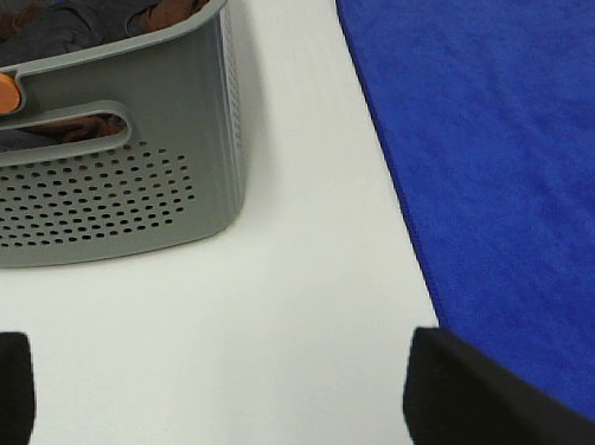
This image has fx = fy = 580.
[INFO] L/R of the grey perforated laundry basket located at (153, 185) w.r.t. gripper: Left
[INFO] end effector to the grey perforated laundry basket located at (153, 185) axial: 10.7 in
